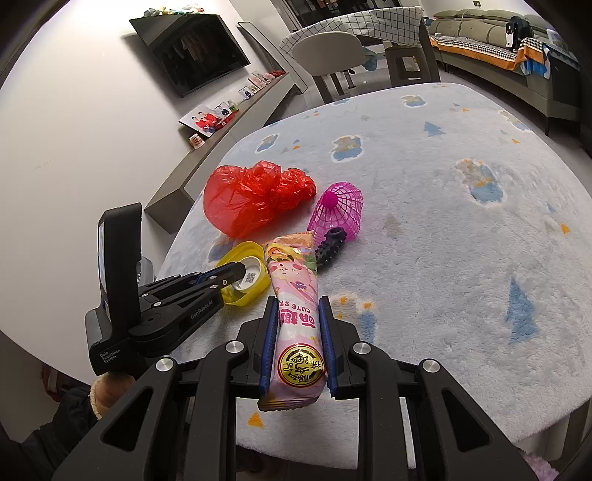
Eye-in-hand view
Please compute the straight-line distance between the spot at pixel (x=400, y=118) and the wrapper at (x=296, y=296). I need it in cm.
Straight line: 39.4 centimetres.

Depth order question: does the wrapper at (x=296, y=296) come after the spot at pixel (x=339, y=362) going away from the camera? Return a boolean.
True

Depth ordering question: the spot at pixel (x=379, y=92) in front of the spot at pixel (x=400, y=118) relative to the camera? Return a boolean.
False

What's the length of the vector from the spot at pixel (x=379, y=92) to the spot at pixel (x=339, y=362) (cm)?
My estimate is 62.5 centimetres.

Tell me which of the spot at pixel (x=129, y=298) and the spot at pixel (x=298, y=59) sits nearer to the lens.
The spot at pixel (x=129, y=298), it seems.

